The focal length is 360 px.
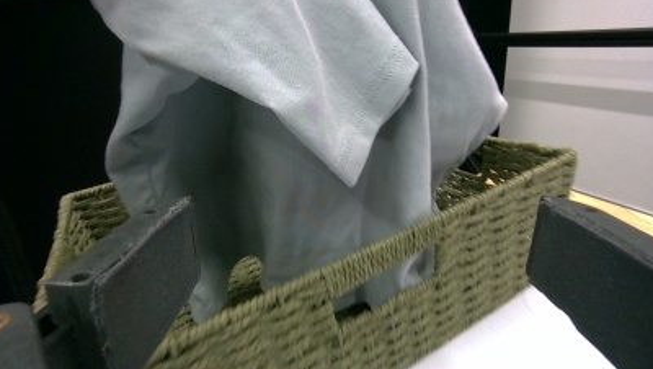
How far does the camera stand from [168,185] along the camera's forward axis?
0.211 m

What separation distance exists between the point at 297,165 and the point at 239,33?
0.081 meters

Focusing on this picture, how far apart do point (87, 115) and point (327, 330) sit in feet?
2.406

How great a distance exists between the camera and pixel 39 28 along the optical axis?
640mm

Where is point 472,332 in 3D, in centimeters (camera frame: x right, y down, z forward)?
(11.6, 11.7, 27.7)

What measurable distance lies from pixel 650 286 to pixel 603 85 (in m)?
1.470

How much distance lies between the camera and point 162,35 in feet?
0.526

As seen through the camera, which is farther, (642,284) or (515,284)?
(515,284)

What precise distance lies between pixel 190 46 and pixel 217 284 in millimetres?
152

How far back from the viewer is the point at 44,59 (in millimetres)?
655

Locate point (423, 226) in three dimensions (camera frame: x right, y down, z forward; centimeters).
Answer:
(5.9, 2.5, 21.5)

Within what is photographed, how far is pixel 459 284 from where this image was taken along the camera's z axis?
0.830 ft

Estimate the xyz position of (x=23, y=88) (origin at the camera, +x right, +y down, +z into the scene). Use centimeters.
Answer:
(-54.9, -17.3, 65.0)

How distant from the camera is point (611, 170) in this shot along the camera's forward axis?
4.041 ft

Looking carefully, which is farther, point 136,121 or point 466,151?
point 466,151

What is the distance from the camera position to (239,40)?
0.159m

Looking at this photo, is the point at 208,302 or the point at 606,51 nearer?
the point at 208,302

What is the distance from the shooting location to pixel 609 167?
4.042ft

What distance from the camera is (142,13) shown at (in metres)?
0.161

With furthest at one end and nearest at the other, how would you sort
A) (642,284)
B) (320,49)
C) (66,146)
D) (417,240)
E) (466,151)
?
(66,146) > (466,151) > (417,240) > (320,49) > (642,284)

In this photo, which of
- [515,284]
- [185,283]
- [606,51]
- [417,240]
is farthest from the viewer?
[606,51]

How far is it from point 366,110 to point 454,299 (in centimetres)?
15.7

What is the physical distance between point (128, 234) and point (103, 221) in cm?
33.9
